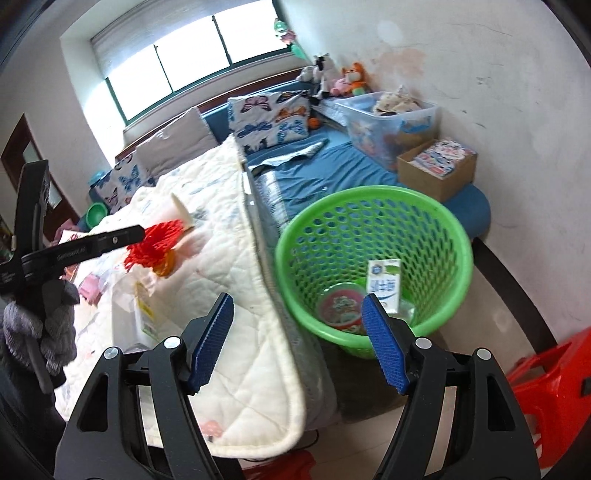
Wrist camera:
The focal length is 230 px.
Q1. what is distance of the quilt seen at [229, 280] to the camera
Report lengths in centimeters.
A1. Approximately 26.6 cm.

Q2. what is distance of the surface at [447, 266] to the camera
Report lengths in centimeters.
A2. Approximately 28.3 cm.

Q3. what is distance of the surface at [411, 405] to the camera
Report lengths in centimeters.
A3. Approximately 4.6 cm.

Q4. what is distance of the surface at [208, 219] to the camera
Report lengths in centimeters.
A4. Approximately 38.0 cm.

Q5. what is distance of the surface at [174, 66] to the camera
Report lengths in centimeters.
A5. Approximately 165.2 cm.

Q6. what is distance of the surface at [274, 273] to the camera
Report lengths in centimeters.
A6. Approximately 28.8 cm.

Q7. Estimate the distance from the camera to the surface at [390, 274]. Report lengths in centimeters.
A7. Approximately 40.1 cm.

